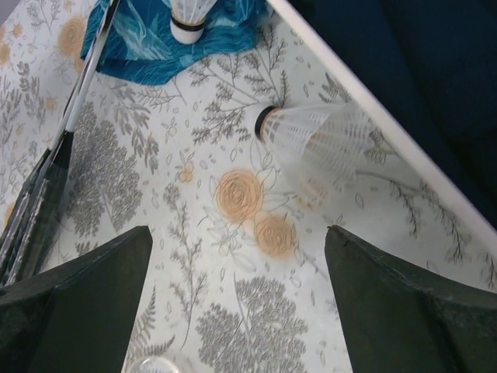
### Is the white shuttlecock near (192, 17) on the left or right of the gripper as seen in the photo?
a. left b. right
a

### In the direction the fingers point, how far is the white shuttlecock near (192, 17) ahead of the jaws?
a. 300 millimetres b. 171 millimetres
b

